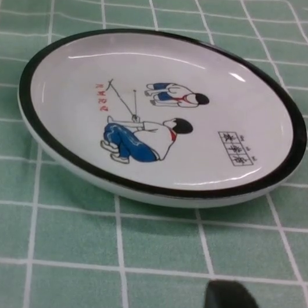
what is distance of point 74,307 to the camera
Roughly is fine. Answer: It's about 24 centimeters away.
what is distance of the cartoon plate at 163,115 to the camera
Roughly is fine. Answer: It's about 37 centimeters away.
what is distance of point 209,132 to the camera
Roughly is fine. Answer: It's about 36 centimeters away.
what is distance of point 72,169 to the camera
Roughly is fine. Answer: It's about 29 centimeters away.
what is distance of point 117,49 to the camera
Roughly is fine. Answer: It's about 41 centimeters away.
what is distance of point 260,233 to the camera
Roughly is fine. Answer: It's about 31 centimeters away.
